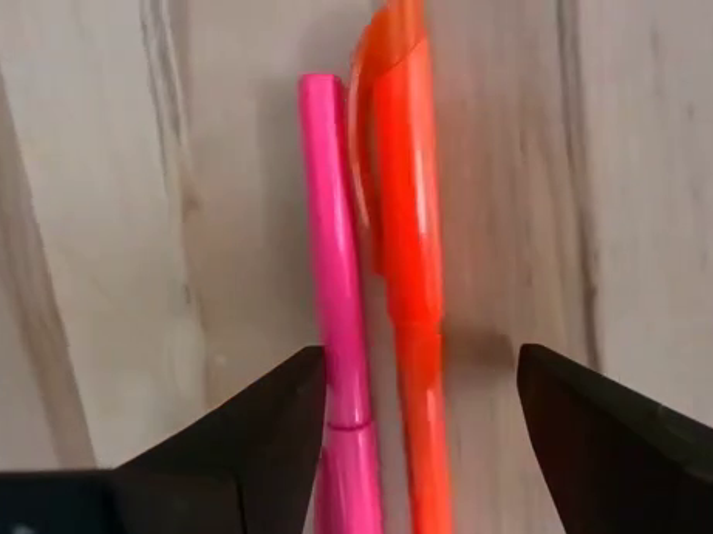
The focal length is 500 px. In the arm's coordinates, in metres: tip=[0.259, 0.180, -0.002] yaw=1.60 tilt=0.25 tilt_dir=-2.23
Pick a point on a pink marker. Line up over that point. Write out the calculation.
Pink marker: at (337, 232)
Going straight down, the gripper lands at: (429, 364)
Offset right in the picture ≈ -0.019 m
Offset up in the picture ≈ 0.029 m
Picture right, in the arm's axes = (cos(yaw), sin(yaw)) = (cos(1.60), sin(1.60)) = (-0.029, 1.000)
Picture up, in the arm's axes = (-sin(yaw), cos(yaw)) = (-1.000, -0.029)
Move = offset right · picture right + offset up · picture up = -0.019 · (-0.029, 1.000) + 0.029 · (-1.000, -0.029) = (-0.028, -0.020) m
Goal = tip + move = (0.259, 0.180) + (-0.028, -0.020) = (0.231, 0.160) m
Length of the move = √((-0.028)² + (-0.020)²) = 0.034 m
Already lined up (within 0.02 m)? 0.034 ≥ 0.02, so no
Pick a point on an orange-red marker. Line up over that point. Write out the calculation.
Orange-red marker: at (402, 201)
Going straight down, the gripper lands at: (429, 364)
Offset right in the picture ≈ -0.006 m
Offset up in the picture ≈ 0.035 m
Picture right, in the arm's axes = (cos(yaw), sin(yaw)) = (cos(1.60), sin(1.60)) = (-0.029, 1.000)
Picture up, in the arm's axes = (-sin(yaw), cos(yaw)) = (-1.000, -0.029)
Move = offset right · picture right + offset up · picture up = -0.006 · (-0.029, 1.000) + 0.035 · (-1.000, -0.029) = (-0.035, -0.007) m
Goal = tip + move = (0.259, 0.180) + (-0.035, -0.007) = (0.224, 0.173) m
Length of the move = √((-0.035)² + (-0.007)²) = 0.036 m
Already lined up (within 0.02 m)? 0.036 ≥ 0.02, so no
